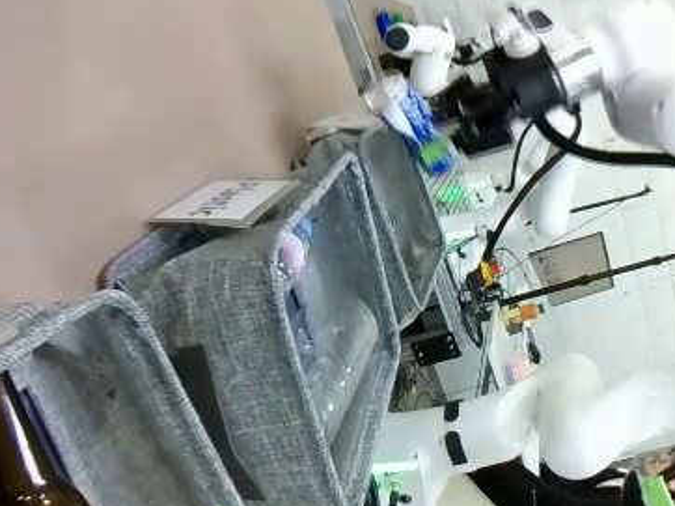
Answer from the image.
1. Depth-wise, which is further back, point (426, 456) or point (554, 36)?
Point (426, 456).
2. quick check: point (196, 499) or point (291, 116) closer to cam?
Point (196, 499).
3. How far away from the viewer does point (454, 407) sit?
Around 1.030 m.
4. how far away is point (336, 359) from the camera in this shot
Around 0.672 m.
